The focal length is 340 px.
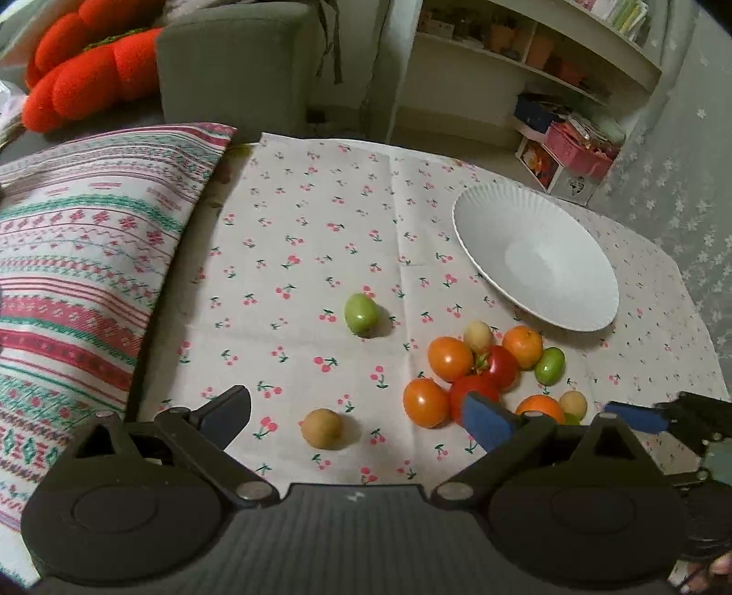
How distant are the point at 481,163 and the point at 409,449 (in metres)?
1.283

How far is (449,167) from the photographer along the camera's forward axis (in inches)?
17.50

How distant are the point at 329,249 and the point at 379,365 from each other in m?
0.126

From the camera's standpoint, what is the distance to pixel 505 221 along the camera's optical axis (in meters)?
0.361

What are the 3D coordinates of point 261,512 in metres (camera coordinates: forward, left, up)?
(0.054, 0.018, -0.037)

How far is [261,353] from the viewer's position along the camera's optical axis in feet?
0.821

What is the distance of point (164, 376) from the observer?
0.738 ft

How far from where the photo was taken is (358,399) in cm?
24.1

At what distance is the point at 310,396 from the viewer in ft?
0.778

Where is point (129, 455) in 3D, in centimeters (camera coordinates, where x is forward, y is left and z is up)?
(6.3, 5.4, -3.4)

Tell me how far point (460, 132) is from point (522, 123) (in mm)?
283

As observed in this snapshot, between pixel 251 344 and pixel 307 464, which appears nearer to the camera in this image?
pixel 307 464

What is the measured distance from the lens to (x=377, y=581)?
3.8cm

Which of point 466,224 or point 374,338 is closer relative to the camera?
point 374,338

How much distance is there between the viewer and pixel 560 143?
1001mm

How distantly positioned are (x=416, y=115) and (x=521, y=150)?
50.1 cm

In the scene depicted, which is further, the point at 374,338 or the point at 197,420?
the point at 374,338

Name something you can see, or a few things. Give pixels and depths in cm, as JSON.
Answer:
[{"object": "lone brown fruit", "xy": [321, 428], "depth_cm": 20.5}]
